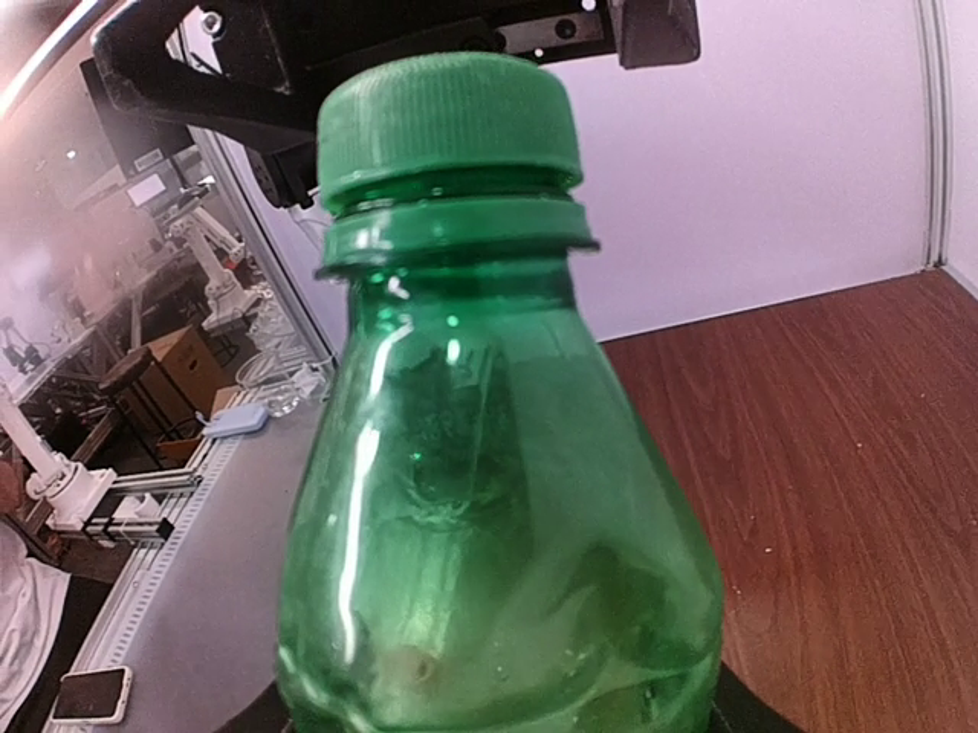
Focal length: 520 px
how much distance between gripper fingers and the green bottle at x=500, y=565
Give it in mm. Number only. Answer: 54
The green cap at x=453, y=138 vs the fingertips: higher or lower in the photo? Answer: Higher
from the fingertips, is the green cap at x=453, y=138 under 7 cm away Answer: No
